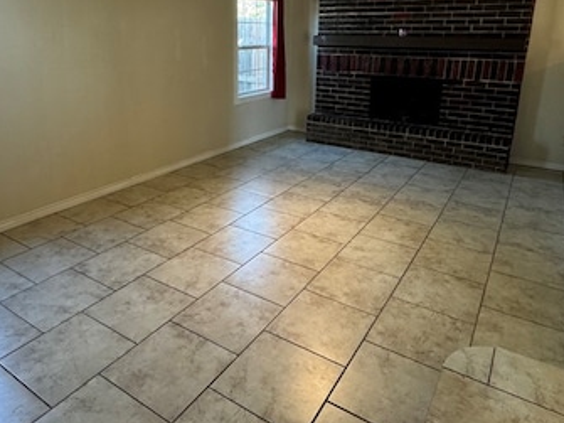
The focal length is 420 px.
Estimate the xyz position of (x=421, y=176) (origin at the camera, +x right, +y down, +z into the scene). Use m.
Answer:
(1.45, -0.43, 4.58)

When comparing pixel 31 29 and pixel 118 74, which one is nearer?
pixel 31 29

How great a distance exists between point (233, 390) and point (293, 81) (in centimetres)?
493

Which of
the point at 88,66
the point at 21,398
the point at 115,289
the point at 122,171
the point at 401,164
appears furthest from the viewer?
the point at 401,164

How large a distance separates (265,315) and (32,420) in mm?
1128

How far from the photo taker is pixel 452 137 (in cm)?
485

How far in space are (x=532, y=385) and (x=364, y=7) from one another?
4.60 metres

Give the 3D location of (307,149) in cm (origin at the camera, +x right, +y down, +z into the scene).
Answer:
(30, -86, 545)

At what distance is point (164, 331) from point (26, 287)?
3.20ft

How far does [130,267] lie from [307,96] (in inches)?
169

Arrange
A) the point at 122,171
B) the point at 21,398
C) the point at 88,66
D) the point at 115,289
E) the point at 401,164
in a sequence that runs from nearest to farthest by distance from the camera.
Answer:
the point at 21,398 → the point at 115,289 → the point at 88,66 → the point at 122,171 → the point at 401,164

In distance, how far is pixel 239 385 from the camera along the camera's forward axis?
1.96 meters

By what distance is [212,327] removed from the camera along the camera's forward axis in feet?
7.45

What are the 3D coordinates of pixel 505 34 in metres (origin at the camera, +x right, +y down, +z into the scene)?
(2.39, -1.94, 4.45)

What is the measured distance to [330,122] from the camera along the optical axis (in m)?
5.52

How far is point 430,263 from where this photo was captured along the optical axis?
294cm

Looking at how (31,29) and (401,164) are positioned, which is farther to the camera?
(401,164)

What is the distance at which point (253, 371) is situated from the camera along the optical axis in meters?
2.03

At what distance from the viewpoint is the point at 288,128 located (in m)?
6.33

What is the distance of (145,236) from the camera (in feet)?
10.3

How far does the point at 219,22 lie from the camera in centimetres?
457

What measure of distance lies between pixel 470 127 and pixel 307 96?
7.64 ft
